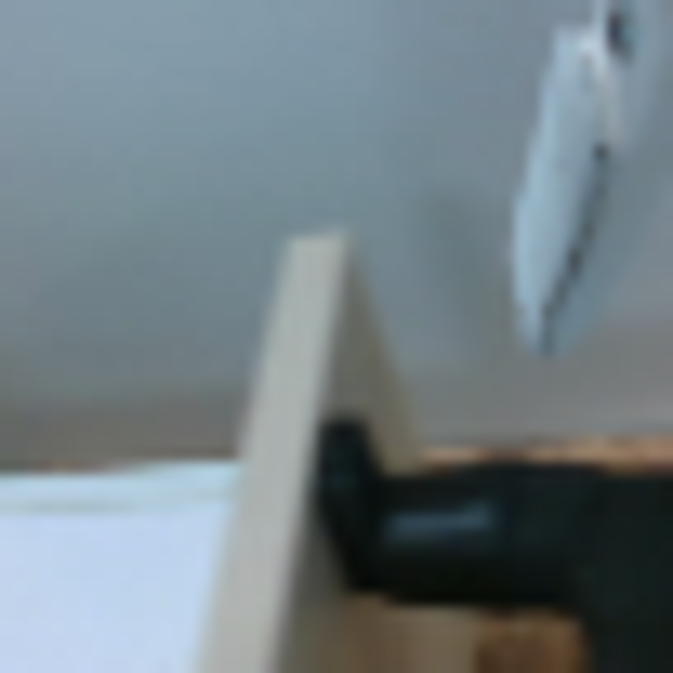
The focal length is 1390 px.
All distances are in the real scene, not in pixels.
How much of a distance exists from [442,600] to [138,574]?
9.8 centimetres

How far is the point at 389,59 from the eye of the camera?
41.6 centimetres

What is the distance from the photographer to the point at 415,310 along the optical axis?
483 mm

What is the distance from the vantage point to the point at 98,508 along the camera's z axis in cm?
38.9

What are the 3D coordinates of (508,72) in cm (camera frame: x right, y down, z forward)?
(5.1, -7.9, 41.5)

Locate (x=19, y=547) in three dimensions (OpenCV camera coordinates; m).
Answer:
(-0.088, 0.059, 0.387)

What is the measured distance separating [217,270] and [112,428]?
0.320ft

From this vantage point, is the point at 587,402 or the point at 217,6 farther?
the point at 587,402

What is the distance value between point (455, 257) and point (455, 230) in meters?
0.011

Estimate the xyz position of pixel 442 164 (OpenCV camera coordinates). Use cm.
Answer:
(3.3, -5.5, 44.0)

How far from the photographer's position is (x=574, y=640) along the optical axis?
0.461 meters

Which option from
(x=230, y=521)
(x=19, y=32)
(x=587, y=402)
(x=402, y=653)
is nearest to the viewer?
(x=230, y=521)

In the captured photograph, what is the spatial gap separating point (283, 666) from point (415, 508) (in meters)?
0.050

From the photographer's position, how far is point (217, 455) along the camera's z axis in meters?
0.541

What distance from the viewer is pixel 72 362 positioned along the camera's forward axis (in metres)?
0.520

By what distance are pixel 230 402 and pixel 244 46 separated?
0.155 m

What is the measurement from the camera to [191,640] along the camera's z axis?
1.148ft

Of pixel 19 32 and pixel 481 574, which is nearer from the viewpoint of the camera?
pixel 481 574

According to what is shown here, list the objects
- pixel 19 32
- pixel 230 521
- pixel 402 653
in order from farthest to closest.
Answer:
pixel 19 32
pixel 402 653
pixel 230 521

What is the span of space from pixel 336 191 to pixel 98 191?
0.081 meters

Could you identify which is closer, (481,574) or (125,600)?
(481,574)

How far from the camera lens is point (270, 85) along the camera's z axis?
0.426m

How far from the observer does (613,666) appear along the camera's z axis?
27.4cm
